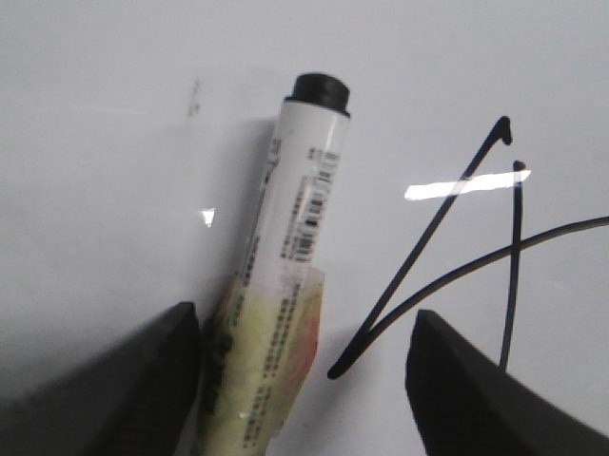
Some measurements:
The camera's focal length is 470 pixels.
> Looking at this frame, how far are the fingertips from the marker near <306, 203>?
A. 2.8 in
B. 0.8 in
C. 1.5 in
C.
